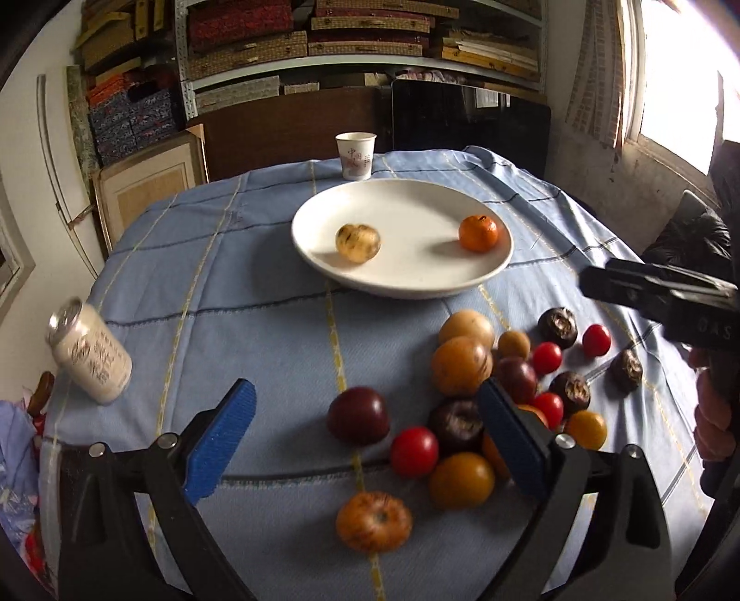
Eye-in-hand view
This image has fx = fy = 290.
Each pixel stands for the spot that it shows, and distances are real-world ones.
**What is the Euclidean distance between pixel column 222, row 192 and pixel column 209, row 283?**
30 cm.

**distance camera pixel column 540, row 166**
131 cm.

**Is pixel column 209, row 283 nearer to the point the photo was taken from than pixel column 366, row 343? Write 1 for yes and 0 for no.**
0

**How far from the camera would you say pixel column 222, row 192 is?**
49 cm.

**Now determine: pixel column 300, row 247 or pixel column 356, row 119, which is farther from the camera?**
Pixel column 356, row 119.

